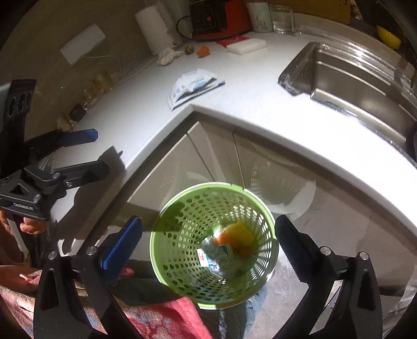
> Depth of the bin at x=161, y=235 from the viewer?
about 346 mm
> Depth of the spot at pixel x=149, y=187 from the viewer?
about 295 mm
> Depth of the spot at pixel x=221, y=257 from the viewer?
about 438 mm
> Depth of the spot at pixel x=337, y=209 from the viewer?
about 203 mm
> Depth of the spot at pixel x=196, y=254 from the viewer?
about 475 mm
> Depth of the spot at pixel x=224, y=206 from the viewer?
about 423 mm
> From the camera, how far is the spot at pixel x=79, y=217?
about 211 mm
